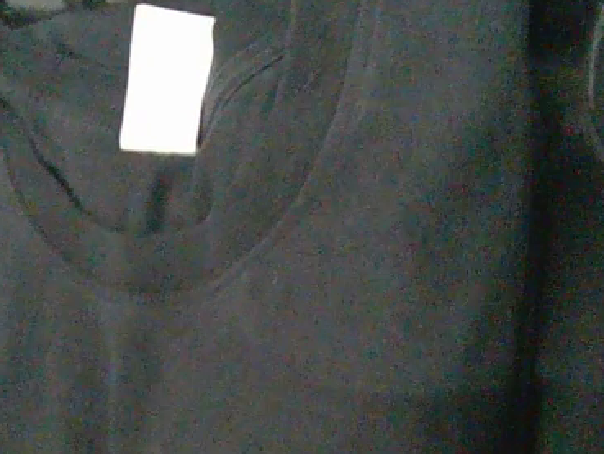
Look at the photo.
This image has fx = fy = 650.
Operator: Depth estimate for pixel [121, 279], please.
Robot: Roughly 22.2cm
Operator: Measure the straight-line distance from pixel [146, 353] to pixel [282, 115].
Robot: Roughly 9.0cm
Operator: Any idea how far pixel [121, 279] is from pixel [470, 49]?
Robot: Roughly 13.3cm
